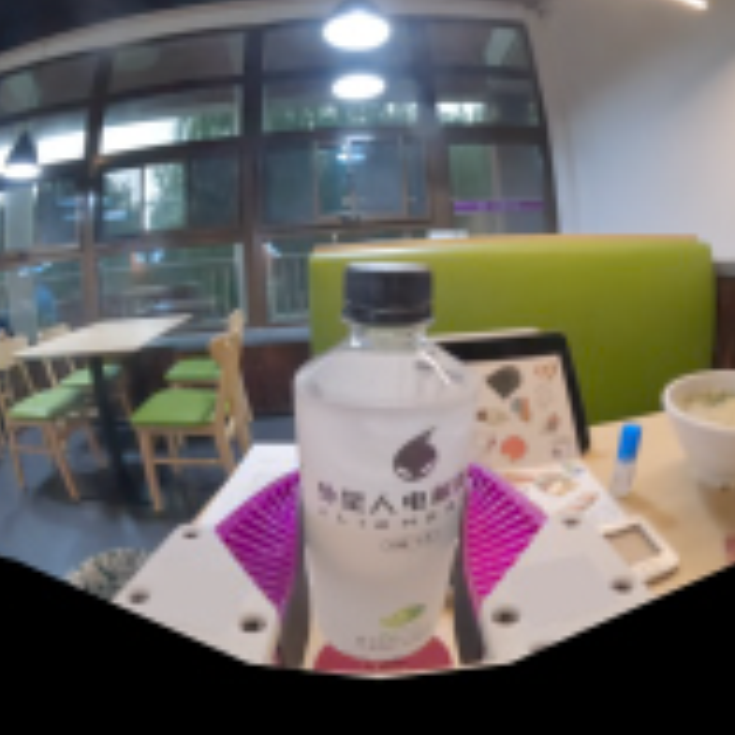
**Question:** Find the depth of pixel (x=297, y=180). Round it.
**Answer:** About 9ft.

**Question:** Would you say pixel (x=255, y=53) sits under 15ft away from the camera? Reply YES or NO.
**Answer:** YES.

**Question:** How far away from the viewer does pixel (x=545, y=72) sit? Round it.
**Answer:** About 8ft.

**Question:** Tell me the distance between the camera and pixel (x=573, y=264). Round it.
**Answer:** About 3ft.

**Question:** Give the 3D distance separating pixel (x=203, y=278) and pixel (x=573, y=264). Round it.
**Answer:** About 8ft.

**Question:** What distance is there between pixel (x=662, y=161) and pixel (x=255, y=53)? Round it.
**Answer:** About 9ft.

